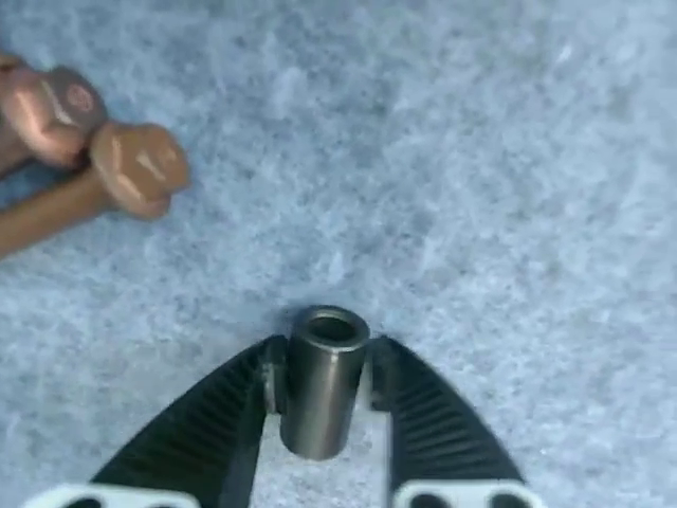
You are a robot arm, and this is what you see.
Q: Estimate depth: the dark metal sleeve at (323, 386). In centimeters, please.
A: around 10.4 centimeters
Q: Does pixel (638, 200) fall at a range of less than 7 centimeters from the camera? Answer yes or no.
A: no
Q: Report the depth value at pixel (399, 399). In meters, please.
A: around 0.097 meters
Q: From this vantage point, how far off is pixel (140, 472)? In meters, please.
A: around 0.080 meters
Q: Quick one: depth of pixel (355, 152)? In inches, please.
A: around 3.8 inches
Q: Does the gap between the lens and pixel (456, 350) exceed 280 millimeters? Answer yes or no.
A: no
